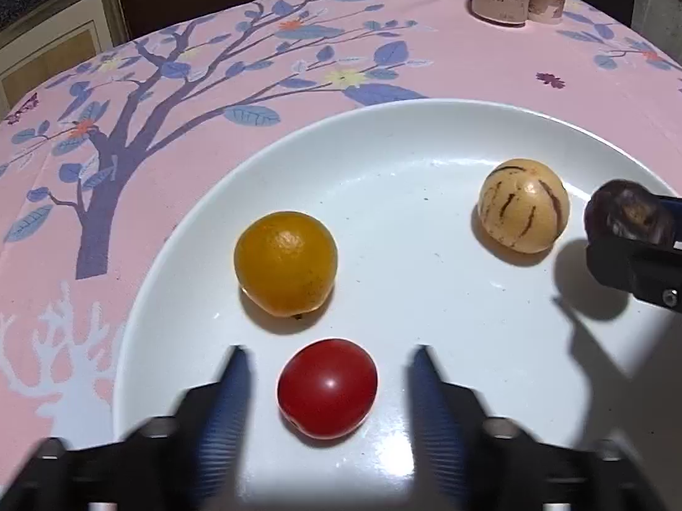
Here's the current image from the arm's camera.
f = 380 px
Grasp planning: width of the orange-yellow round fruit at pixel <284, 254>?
3.5 centimeters.

